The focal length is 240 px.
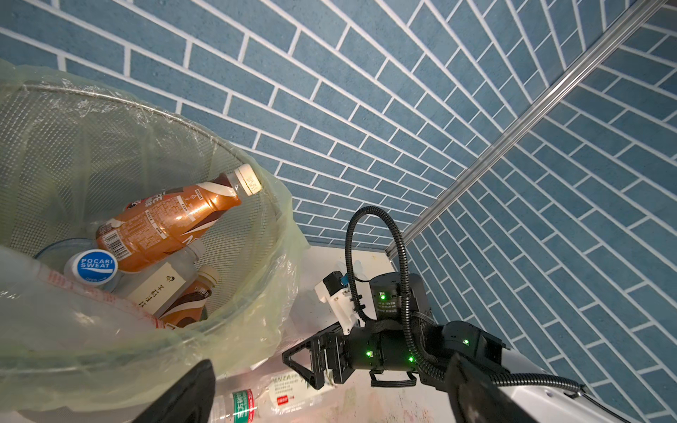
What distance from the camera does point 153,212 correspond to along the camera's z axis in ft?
0.794

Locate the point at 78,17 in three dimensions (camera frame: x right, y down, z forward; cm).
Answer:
(-28.9, -23.2, 27.5)

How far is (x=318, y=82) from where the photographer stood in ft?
1.348

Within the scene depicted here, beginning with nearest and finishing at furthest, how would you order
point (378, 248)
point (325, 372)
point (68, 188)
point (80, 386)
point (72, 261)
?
1. point (80, 386)
2. point (72, 261)
3. point (68, 188)
4. point (325, 372)
5. point (378, 248)

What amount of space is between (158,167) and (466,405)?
14.61 inches

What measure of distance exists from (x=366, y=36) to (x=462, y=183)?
55.4cm

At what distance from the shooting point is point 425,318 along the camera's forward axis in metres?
0.310

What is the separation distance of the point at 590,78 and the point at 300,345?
33.96 inches

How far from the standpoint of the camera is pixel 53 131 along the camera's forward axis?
0.225 m

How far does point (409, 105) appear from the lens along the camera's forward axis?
0.505 metres

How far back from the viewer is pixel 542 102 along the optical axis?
2.016 feet

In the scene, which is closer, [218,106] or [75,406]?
[75,406]

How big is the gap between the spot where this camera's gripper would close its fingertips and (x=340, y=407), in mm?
455

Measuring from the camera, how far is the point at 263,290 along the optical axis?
179 millimetres

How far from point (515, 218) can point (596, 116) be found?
26.3cm

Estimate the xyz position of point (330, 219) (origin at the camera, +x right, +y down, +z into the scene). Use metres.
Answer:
(0.001, -0.030, 0.707)

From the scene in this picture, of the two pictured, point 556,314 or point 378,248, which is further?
point 378,248

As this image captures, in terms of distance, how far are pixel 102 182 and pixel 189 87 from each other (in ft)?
0.574

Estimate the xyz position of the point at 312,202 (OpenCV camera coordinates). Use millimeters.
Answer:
(-45, -70, 627)

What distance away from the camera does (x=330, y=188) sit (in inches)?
23.99

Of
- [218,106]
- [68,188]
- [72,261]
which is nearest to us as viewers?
[72,261]

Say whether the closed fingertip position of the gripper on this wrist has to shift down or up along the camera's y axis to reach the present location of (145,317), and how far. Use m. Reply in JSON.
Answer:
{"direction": "down", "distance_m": 0.024}

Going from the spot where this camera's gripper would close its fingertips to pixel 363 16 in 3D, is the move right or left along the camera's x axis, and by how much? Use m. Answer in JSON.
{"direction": "right", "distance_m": 0.052}

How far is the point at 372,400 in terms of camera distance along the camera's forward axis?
50.7 centimetres

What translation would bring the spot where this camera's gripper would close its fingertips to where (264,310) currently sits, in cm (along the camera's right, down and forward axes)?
(-4.5, 0.1, 7.3)

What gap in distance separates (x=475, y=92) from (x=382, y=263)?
1.755 feet

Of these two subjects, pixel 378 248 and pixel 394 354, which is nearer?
pixel 394 354
